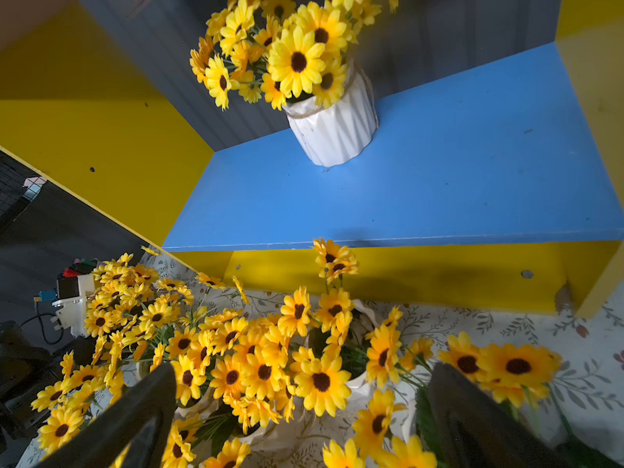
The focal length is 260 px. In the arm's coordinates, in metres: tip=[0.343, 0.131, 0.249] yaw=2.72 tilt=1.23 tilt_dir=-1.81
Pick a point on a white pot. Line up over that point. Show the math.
White pot: pixel (332, 132)
Where the gripper would land: (380, 418)
Gap right in the picture: about 0.004 m
Gap up in the picture: about 0.229 m
Picture right, in the arm's axes = (cos(yaw), sin(yaw)) = (cos(2.72), sin(2.72)) = (-0.912, 0.409)
Picture up, in the arm's axes = (-sin(yaw), cos(yaw)) = (-0.409, -0.912)
Move = gap right * picture right + gap up * picture up = 0.004 * (-0.912, 0.409) + 0.229 * (-0.409, -0.912) = (-0.097, -0.207) m
Goal = tip + move = (0.343, 0.131) + (-0.097, -0.207) = (0.246, -0.076) m
Length of the move = sqrt((-0.097)^2 + (-0.207)^2) = 0.229 m
Lined up before moving (within 0.02 m)? 0.229 >= 0.02, so no
